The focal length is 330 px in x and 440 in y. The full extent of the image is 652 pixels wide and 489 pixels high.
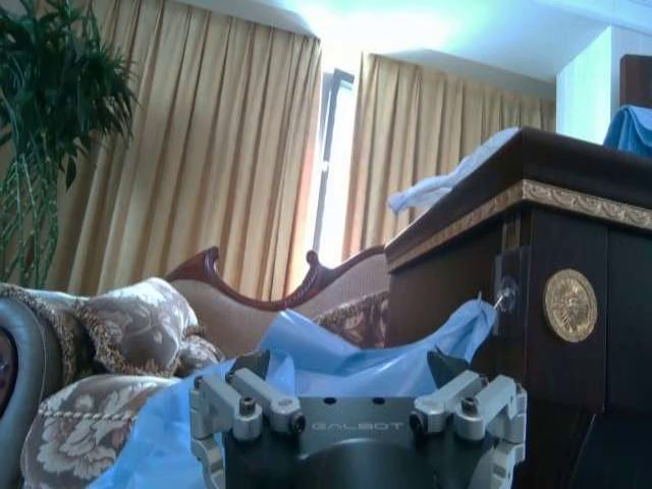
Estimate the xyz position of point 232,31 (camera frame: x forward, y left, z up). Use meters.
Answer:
(2.638, 0.775, 1.323)

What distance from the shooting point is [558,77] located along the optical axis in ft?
7.990

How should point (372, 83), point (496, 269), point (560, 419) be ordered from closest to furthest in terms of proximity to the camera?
point (560, 419) < point (496, 269) < point (372, 83)

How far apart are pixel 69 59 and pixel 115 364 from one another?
1.488 meters

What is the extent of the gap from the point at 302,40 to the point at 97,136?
1666 mm

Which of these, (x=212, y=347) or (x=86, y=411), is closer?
(x=86, y=411)

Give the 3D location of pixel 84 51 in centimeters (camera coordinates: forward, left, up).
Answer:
(179.2, 134.3, 81.9)

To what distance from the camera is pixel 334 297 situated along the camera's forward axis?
1.915m

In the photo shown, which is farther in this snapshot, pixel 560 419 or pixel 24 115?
pixel 24 115

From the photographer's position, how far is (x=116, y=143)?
2.468 metres

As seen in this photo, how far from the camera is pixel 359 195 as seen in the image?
103.34 inches

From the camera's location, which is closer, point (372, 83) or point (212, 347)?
point (212, 347)

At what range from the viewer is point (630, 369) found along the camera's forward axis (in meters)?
0.264

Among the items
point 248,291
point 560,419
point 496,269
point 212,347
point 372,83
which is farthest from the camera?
point 372,83

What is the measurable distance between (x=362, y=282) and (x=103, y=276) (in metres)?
1.869

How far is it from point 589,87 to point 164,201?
3.000 m

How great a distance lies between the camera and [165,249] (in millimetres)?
2473

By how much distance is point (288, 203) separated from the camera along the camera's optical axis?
2.495 metres

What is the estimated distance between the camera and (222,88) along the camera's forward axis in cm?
257.6

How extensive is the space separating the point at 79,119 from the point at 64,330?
4.083 feet

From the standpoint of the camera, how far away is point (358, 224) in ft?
8.499

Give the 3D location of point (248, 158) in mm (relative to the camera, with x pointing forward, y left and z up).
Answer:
(2536, 624, 533)

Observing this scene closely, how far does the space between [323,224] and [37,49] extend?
1812 millimetres
